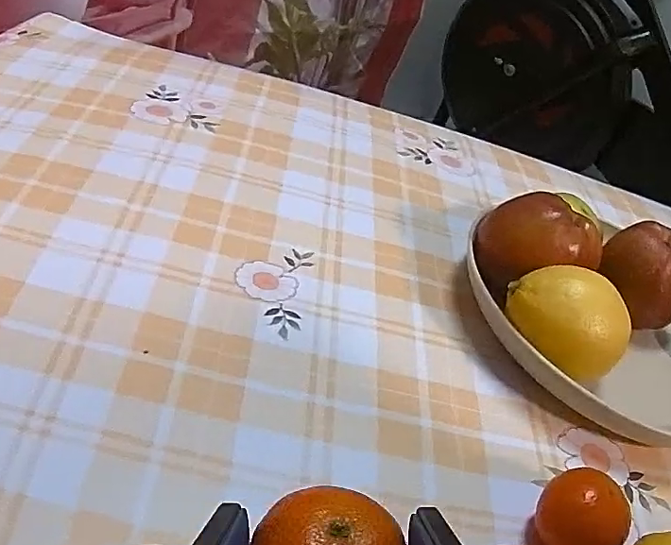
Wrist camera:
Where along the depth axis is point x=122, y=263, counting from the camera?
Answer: Depth: 0.320 meters.
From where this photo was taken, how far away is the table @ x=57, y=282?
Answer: Somewhere near 0.298 meters.
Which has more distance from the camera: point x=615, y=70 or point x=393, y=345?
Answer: Farther: point x=615, y=70
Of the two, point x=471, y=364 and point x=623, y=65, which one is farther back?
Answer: That's point x=623, y=65.
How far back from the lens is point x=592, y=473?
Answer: I'd say 0.253 meters.
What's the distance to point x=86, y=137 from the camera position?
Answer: 0.404 meters.
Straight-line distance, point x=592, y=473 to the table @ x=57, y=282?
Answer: It's about 0.239 meters.
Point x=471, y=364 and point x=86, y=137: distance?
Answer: The distance is about 0.259 meters.
